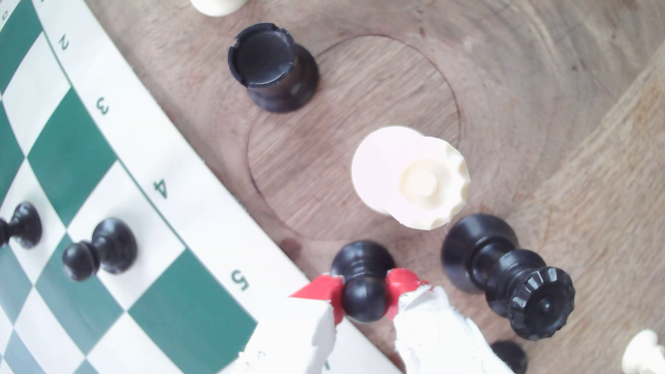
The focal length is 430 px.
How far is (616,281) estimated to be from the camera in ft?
0.406

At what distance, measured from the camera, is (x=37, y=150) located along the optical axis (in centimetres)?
12.5

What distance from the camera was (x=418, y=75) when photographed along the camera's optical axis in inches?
4.78

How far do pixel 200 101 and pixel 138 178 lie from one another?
0.104 ft

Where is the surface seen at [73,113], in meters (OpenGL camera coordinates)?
(-0.093, 0.027, -0.123)

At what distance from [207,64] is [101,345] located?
111 mm

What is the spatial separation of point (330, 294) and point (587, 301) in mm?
97

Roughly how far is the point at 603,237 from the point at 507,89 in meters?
0.063

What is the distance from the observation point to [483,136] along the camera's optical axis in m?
0.122

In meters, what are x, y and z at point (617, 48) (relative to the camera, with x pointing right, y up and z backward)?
(0.105, 0.053, -0.116)

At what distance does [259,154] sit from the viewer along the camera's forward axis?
0.125m

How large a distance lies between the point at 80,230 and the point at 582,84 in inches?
7.14

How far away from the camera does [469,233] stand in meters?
0.117

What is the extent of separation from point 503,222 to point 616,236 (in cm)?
5.2

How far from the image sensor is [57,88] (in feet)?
0.402

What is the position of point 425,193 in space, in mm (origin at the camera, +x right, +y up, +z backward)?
(16, -1, -74)

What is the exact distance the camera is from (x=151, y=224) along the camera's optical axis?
0.126 m

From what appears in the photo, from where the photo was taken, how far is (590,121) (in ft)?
0.392
